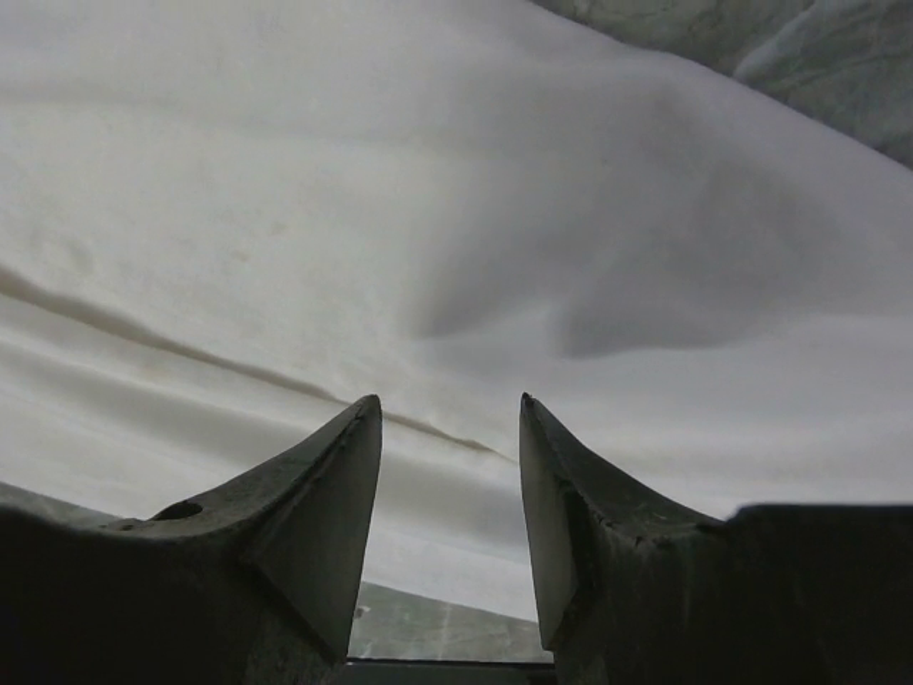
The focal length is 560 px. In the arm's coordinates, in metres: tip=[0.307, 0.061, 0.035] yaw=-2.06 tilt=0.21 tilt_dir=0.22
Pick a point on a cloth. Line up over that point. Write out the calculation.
Cloth: at (280, 210)
Spot straight below the gripper: (463, 342)
Offset right in the picture ~ -0.047 m
Offset up in the picture ~ 0.042 m
Picture right, in the arm's axes = (cos(yaw), sin(yaw)) = (cos(-2.06), sin(-2.06)) = (-0.470, -0.883)
Picture up, in the arm's axes = (-sin(yaw), cos(yaw)) = (0.883, -0.470)
Move = offset right * picture right + offset up * picture up = -0.047 * (-0.470, -0.883) + 0.042 * (0.883, -0.470) = (0.059, 0.022) m
Target = tip + move = (0.307, 0.061) + (0.059, 0.022) = (0.366, 0.083) m
Distance to move = sqrt(0.059**2 + 0.022**2) = 0.063 m
Lined up to begin with (within 0.02 m)? 0.063 >= 0.02, so no
